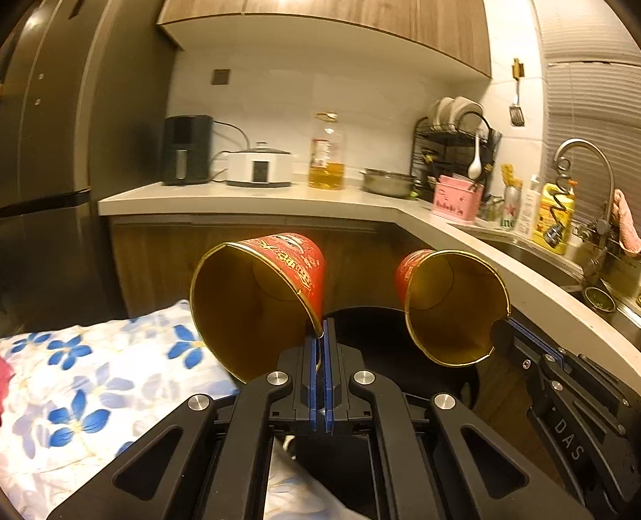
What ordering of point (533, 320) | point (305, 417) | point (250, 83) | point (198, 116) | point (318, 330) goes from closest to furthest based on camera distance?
point (305, 417)
point (318, 330)
point (533, 320)
point (198, 116)
point (250, 83)

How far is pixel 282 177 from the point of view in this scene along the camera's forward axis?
0.97m

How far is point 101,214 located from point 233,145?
71.1 centimetres

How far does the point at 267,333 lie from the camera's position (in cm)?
15.4

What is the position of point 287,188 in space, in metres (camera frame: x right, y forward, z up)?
(-0.127, 0.970, 0.279)

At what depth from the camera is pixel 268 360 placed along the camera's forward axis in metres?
0.14

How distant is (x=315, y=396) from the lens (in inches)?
2.91

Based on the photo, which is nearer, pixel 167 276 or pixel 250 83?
pixel 167 276

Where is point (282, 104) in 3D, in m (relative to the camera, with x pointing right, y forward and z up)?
(-0.185, 1.082, 0.761)

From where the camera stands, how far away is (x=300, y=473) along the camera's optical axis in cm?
20.4

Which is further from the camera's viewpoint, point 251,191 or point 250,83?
point 250,83

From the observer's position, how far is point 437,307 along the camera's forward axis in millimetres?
179

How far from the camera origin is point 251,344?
142 millimetres

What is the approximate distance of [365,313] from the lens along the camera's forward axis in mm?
363

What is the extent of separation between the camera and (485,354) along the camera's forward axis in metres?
0.13

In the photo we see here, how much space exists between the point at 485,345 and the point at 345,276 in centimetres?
72.1

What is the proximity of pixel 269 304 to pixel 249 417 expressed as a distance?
0.11m

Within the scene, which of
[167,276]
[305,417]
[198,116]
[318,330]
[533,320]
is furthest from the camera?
[198,116]

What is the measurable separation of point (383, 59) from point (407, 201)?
0.78 meters

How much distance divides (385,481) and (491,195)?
122.6 cm

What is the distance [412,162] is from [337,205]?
81.2 cm

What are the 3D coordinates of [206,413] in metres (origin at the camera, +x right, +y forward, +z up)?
(-0.033, 0.059, -0.044)

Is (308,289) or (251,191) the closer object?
(308,289)
